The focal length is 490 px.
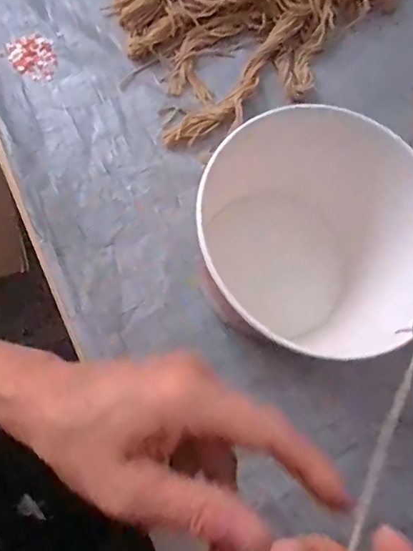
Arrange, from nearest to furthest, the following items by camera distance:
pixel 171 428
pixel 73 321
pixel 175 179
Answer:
pixel 171 428 < pixel 73 321 < pixel 175 179

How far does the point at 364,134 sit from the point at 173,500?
0.843ft

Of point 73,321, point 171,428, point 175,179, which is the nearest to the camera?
point 171,428

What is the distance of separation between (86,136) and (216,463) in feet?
1.028

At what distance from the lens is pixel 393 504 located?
42.2cm

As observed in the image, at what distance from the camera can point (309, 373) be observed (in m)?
0.401

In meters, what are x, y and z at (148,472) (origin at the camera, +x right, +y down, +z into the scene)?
(-0.027, 0.089, 0.230)

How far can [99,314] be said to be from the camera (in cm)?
41.2

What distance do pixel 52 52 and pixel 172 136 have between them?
150 mm

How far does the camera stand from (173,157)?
0.447 meters

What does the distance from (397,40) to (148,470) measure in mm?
496

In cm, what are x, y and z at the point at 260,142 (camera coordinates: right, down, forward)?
(4.1, -10.3, 37.5)

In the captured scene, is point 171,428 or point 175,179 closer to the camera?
point 171,428

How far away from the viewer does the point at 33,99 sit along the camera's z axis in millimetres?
439

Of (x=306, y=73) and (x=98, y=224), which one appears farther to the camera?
(x=306, y=73)

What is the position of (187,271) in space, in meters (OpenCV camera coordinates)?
(-0.018, -0.005, 0.427)

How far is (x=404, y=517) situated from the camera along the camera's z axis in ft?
1.385

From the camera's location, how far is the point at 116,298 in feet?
1.377

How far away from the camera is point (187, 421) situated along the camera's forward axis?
23.0 centimetres

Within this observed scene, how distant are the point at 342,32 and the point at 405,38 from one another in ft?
0.231

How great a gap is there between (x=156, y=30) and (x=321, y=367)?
348 millimetres

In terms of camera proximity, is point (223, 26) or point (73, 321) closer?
point (73, 321)

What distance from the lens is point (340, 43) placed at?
50.1cm
